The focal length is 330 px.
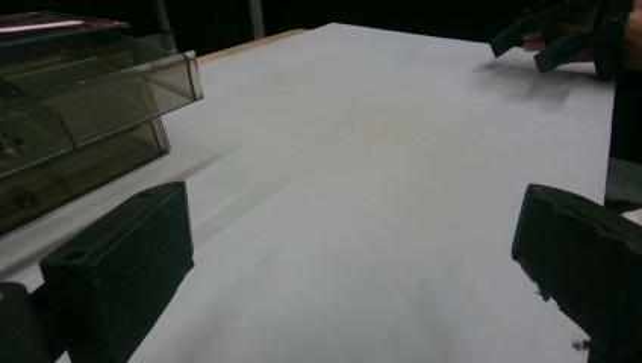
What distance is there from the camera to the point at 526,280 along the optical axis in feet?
0.587

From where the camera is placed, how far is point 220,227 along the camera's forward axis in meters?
0.216

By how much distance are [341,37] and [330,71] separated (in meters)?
0.210

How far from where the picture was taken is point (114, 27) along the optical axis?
0.243m

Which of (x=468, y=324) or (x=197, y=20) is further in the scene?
(x=197, y=20)

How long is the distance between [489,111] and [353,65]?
0.686ft

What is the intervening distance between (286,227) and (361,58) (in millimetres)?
382

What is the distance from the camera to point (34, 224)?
0.719ft

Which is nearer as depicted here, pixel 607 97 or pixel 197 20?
pixel 607 97

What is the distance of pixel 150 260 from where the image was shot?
0.246 feet

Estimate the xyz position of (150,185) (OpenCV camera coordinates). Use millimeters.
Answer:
(-132, 3, 254)

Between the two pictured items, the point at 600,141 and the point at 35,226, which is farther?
the point at 600,141

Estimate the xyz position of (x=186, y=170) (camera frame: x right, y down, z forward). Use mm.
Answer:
(-111, -10, 271)

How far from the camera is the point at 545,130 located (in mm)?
314

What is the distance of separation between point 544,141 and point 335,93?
225 millimetres

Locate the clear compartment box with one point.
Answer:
(76,106)

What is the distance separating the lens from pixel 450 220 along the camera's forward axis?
8.59 inches

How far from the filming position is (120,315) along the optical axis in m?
0.066
